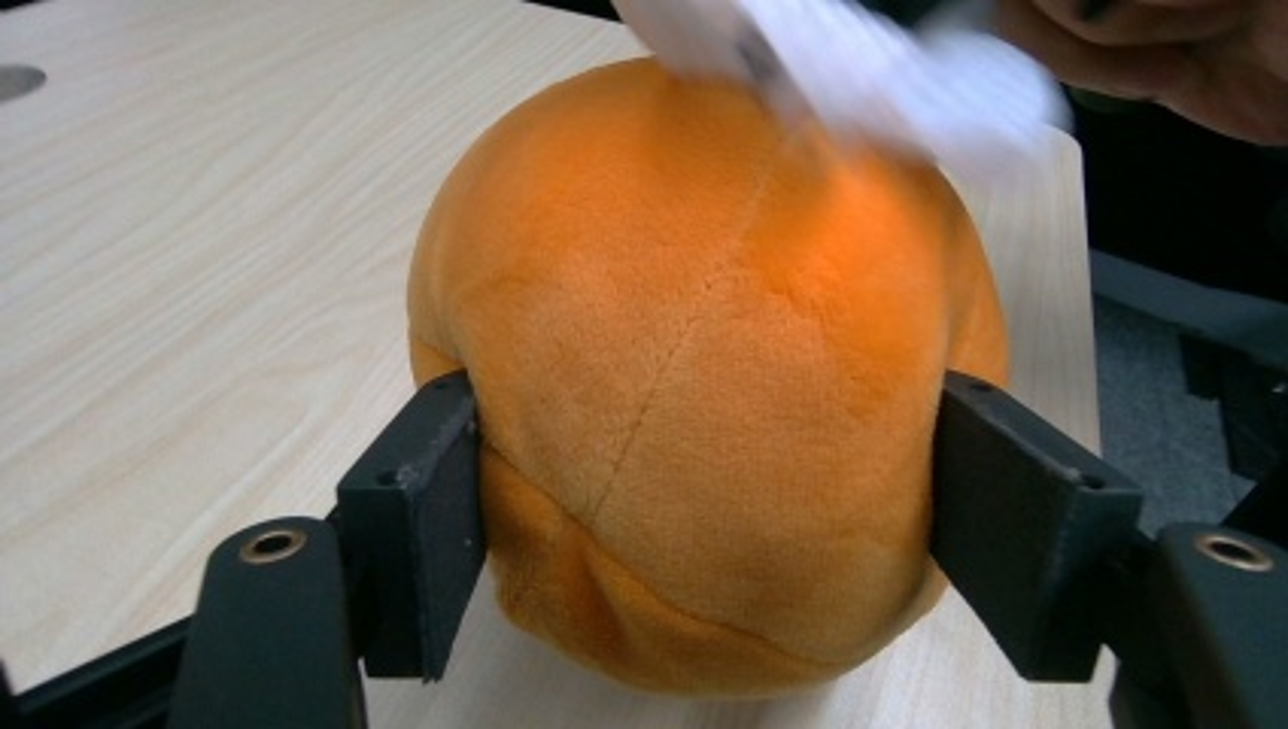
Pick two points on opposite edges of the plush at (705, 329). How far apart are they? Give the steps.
Real span ≈ 7.4 cm
Endpoints: (604, 673), (769, 114)
Apparent span = sqrt((769 - 604)^2 + (673 - 114)^2) = 583 px
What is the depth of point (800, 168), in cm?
7.9
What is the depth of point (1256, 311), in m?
1.172
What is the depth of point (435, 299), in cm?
9.3
